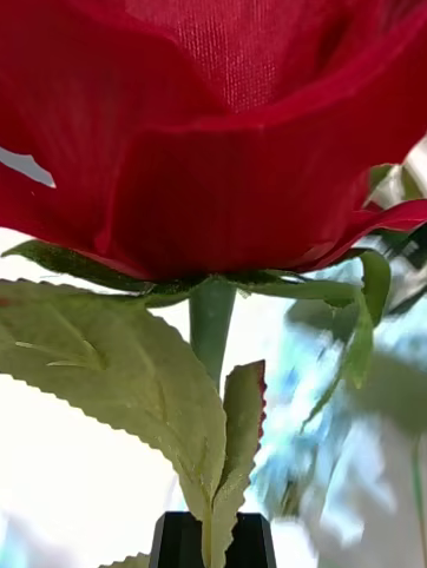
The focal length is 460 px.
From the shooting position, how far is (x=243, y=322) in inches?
17.27

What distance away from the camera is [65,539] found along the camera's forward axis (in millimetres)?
330

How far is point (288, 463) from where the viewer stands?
0.37 m

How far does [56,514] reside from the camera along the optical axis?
1.108 feet

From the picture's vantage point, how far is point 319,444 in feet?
1.26

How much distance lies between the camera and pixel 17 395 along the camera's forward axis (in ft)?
1.25

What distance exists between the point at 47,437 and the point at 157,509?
0.341 ft

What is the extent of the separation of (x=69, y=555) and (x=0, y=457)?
91 millimetres

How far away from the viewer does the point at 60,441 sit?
1.201 feet

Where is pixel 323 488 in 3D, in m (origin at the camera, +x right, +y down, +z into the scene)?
(0.089, 0.165, 0.367)

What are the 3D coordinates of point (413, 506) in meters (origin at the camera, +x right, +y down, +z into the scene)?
(0.162, 0.181, 0.367)

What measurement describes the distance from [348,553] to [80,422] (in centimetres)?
23.2

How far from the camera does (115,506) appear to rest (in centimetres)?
34.5

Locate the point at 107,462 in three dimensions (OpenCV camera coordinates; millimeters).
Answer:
(-83, 141, 361)

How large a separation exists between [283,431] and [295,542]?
0.08 metres

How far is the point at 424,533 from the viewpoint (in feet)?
1.17
